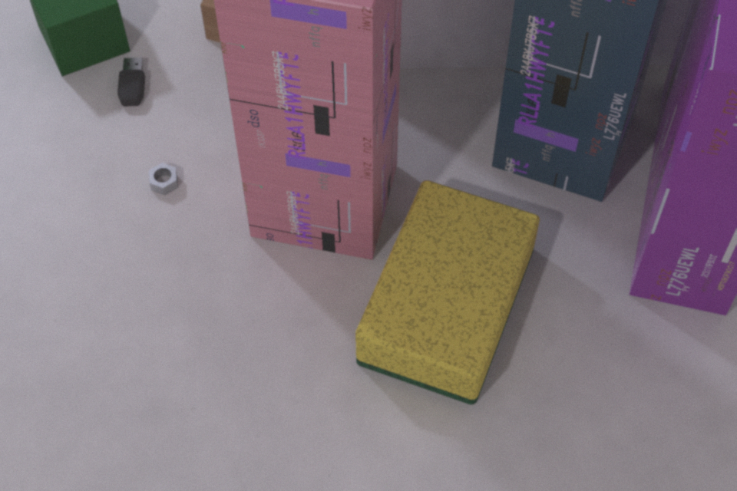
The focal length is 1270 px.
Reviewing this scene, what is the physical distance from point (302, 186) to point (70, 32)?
0.662 feet

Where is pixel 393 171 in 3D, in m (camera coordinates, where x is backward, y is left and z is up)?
(-0.763, -0.015, 0.044)

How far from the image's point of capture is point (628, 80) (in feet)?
2.183

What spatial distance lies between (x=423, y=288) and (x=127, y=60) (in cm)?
26.1

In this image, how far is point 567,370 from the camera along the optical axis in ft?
2.314

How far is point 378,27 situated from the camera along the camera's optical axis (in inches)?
23.10

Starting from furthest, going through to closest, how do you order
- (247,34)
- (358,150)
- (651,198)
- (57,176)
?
(57,176) > (651,198) > (358,150) > (247,34)

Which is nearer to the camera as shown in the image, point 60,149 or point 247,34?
point 247,34

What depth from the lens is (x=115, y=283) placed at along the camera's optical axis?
2.410 ft

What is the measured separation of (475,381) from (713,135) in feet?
0.584

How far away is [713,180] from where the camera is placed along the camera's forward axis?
0.621m

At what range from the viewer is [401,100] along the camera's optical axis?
0.803 m

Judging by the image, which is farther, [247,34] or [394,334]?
[394,334]

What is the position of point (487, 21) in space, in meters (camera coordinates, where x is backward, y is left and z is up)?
(-0.779, -0.072, 0.137)

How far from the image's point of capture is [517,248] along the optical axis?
70.3cm

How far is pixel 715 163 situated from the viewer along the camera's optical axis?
0.609 meters

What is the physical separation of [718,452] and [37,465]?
1.189 feet

